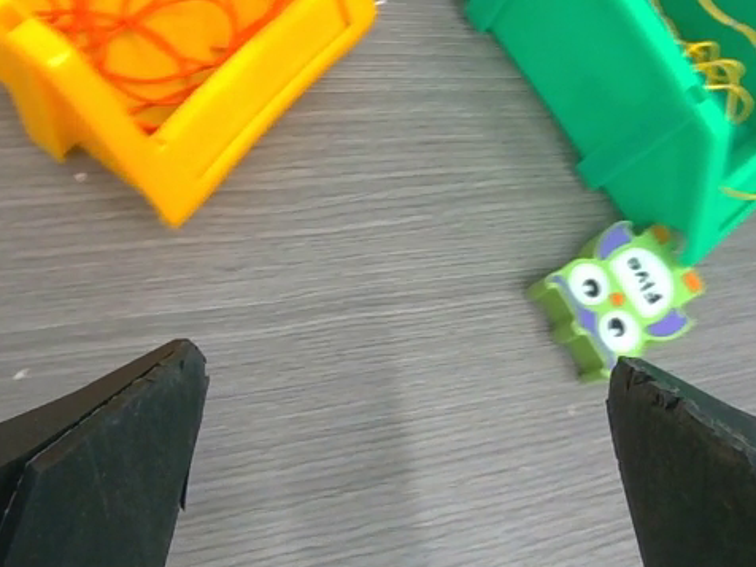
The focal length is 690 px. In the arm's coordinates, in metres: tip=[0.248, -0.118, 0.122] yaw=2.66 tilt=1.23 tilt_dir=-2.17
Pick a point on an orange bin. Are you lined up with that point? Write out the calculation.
Orange bin: at (223, 143)
Spot straight below the gripper: (314, 435)
Error right in the picture ≈ -0.042 m
Error up in the picture ≈ 0.091 m
Picture right, in the arm's axes = (cos(yaw), sin(yaw)) = (cos(2.66), sin(2.66)) = (-0.886, 0.463)
Picture up, in the arm's axes = (-sin(yaw), cos(yaw)) = (-0.463, -0.886)
Move = error right * picture right + error up * picture up = -0.042 * (-0.886, 0.463) + 0.091 * (-0.463, -0.886) = (-0.005, -0.100) m
Goal = tip + move = (0.248, -0.118) + (-0.005, -0.100) = (0.243, -0.218) m
Distance to move = sqrt((-0.005)^2 + (-0.100)^2) = 0.100 m
Lined up (within 0.02 m)? 0.100 >= 0.02, so no
